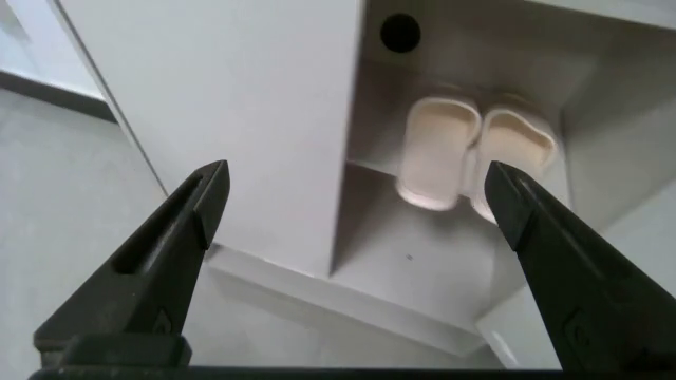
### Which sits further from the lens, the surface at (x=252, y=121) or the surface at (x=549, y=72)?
the surface at (x=549, y=72)

